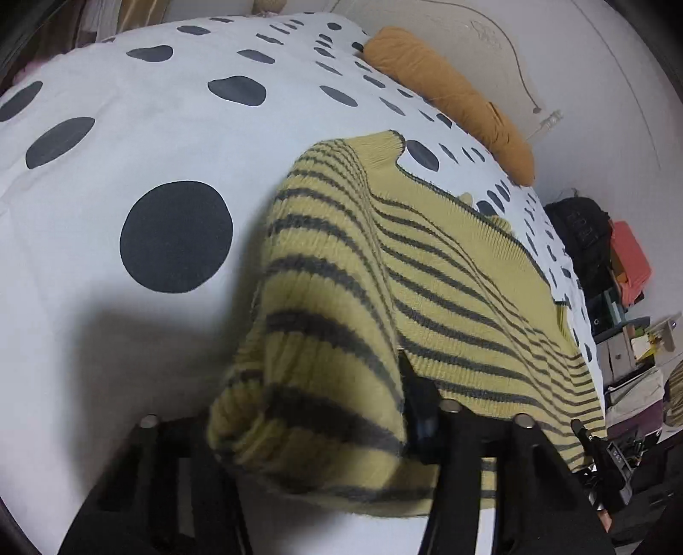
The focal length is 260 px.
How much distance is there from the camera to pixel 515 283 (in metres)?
0.246

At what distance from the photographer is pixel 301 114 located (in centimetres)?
21.0

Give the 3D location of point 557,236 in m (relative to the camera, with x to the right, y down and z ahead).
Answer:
(0.909, -0.205, 0.780)

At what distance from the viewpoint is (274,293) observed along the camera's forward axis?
0.081m

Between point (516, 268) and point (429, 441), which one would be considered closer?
point (429, 441)

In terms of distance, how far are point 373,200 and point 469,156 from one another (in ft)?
1.710

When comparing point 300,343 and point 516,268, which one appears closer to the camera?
point 300,343

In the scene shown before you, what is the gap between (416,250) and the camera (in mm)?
178

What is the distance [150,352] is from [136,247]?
0.049 meters

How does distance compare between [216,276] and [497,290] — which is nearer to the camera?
[216,276]

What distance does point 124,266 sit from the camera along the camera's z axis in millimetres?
87

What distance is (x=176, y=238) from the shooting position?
0.347 feet

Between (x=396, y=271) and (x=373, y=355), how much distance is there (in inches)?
3.76

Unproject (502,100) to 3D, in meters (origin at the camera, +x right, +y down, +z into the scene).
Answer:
(0.998, -1.117, 1.038)

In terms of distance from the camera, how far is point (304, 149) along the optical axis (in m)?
0.184

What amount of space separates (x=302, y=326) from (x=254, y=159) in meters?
0.131

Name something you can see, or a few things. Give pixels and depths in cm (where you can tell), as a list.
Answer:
- orange bolster pillow (453,98): 64.9 cm
- black bag (581,231)

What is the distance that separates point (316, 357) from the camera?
6.7 cm
